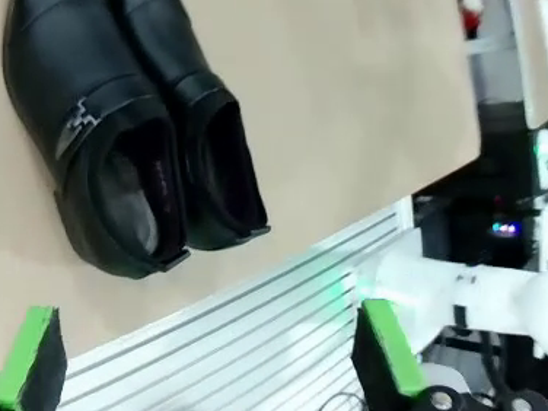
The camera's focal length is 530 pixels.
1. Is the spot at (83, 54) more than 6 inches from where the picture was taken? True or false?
True
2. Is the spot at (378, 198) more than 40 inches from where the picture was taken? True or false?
False
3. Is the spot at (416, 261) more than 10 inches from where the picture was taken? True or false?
True
